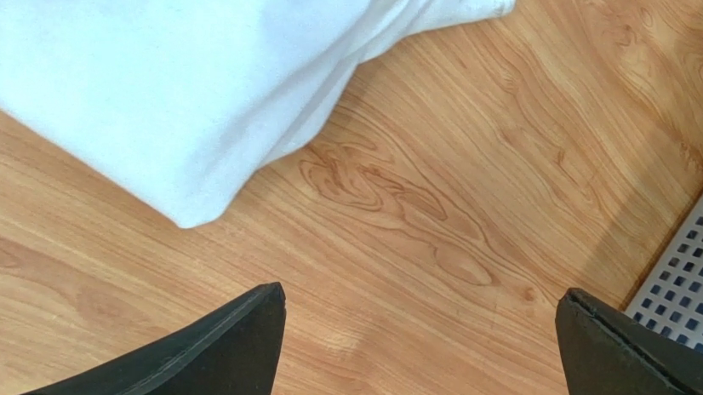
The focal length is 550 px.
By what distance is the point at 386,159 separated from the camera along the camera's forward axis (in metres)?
0.266

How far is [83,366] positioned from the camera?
24.4 centimetres

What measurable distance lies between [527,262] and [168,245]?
19.3 cm

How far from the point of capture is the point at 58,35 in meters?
0.187

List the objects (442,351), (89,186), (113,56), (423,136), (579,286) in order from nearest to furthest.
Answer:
(113,56)
(89,186)
(423,136)
(442,351)
(579,286)

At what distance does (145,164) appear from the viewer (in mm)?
204

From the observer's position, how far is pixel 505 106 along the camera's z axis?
28.1 centimetres

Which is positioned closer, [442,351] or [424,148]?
[424,148]

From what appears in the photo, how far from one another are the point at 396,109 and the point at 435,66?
0.092ft

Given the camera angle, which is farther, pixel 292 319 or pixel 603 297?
pixel 603 297

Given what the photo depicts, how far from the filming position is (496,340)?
1.040ft

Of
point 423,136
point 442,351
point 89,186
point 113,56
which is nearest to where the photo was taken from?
point 113,56

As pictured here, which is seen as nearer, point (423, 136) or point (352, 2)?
point (352, 2)

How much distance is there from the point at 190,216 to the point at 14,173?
0.213 ft

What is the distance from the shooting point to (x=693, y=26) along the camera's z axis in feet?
1.014

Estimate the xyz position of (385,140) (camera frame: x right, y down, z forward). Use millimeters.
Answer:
(17, -27, 264)

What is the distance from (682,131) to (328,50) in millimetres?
249

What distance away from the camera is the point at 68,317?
0.238 meters

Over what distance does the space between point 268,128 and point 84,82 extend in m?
0.060

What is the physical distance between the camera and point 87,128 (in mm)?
196

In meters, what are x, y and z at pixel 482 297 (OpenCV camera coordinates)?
(0.075, 0.057, 0.305)

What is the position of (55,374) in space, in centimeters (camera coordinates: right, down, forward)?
(-12.2, 7.4, 24.1)

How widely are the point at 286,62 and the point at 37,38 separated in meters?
0.075
